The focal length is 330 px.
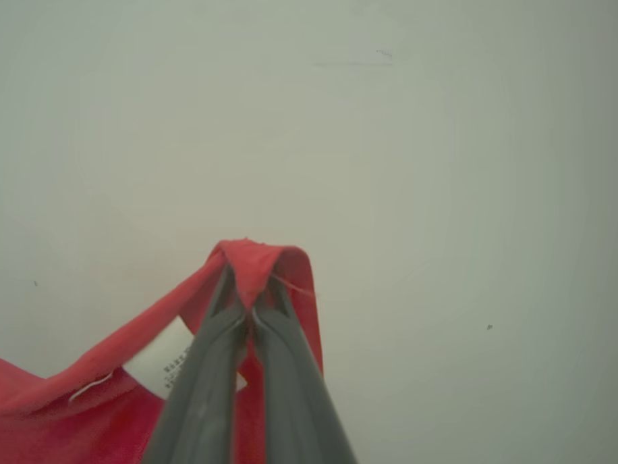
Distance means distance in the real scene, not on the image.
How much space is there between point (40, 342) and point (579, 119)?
0.733 metres

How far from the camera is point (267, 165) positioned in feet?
1.277

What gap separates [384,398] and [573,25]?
17.53 inches

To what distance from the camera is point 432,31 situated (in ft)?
1.199

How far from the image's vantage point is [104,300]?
441 millimetres

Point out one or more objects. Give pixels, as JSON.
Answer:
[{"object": "white label", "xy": [164, 371]}]

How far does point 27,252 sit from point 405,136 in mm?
552

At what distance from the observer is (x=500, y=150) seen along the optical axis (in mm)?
369

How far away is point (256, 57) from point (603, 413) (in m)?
0.568

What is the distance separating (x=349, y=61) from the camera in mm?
371

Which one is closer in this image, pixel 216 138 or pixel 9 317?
pixel 216 138

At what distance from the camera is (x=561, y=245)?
14.58 inches

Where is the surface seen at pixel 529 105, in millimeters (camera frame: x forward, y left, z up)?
(364, -220, 126)

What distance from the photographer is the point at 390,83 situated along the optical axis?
37.2 centimetres

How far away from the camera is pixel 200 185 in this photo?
0.402m

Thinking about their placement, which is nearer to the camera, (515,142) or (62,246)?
(515,142)

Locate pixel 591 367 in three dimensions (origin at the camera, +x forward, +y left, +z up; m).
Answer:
(0.387, -0.317, -0.152)
